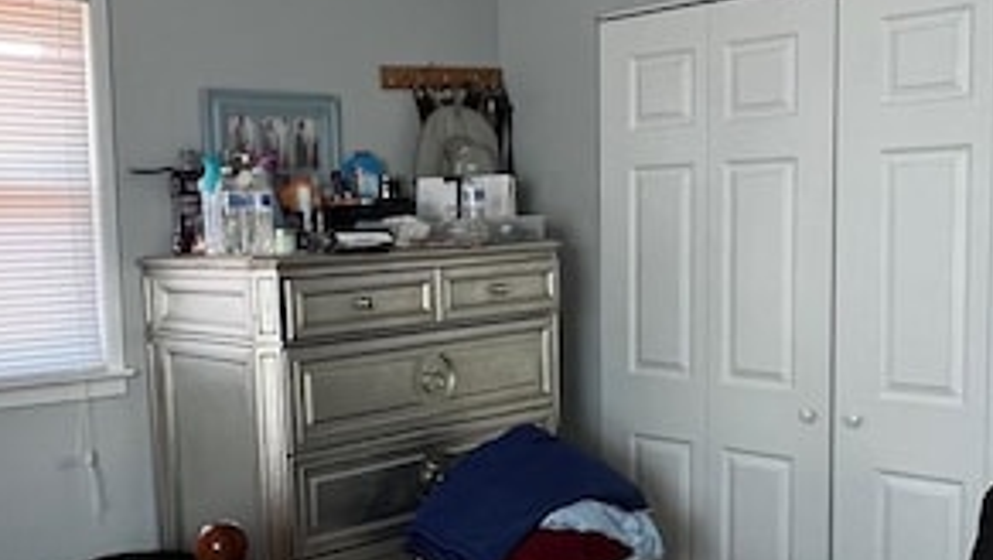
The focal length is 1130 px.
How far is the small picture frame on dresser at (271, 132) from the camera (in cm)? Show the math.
Edges: (201, 123), (341, 137)
Real size ≈ 40.6 cm
Apparent size = √((341 - 201)² + (137 - 123)²) = 141 px
Distance = focal length × real size / apparent size = 1130 × 40.6 / 141 = 325.4 cm
